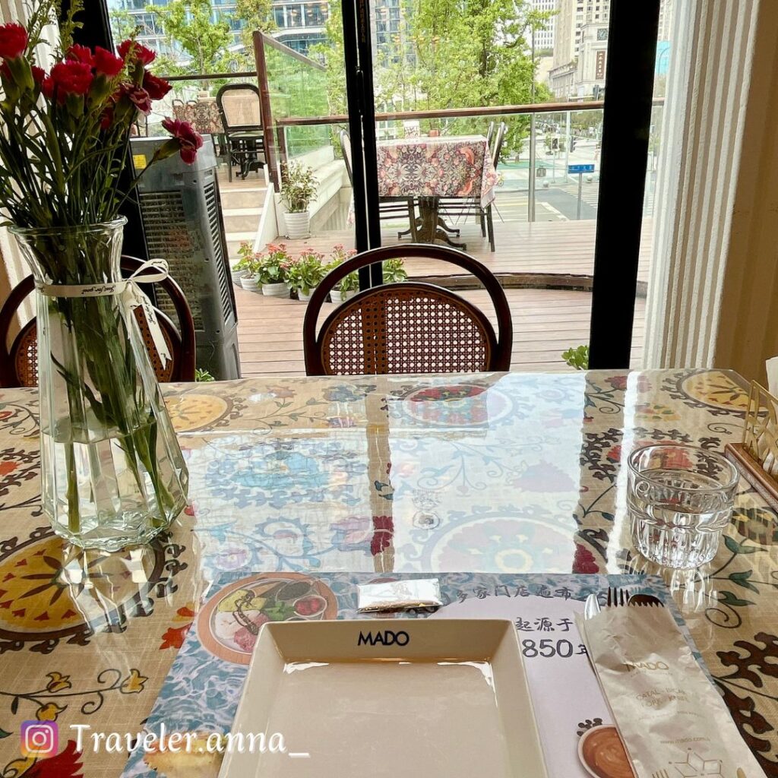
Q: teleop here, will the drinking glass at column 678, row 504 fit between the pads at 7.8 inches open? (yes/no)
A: yes
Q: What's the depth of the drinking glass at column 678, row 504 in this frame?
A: Somewhere near 35.5 inches.
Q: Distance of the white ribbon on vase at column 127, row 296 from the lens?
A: I'd say 33.5 inches.
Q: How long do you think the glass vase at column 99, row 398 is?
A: I'd guess 9.9 inches.
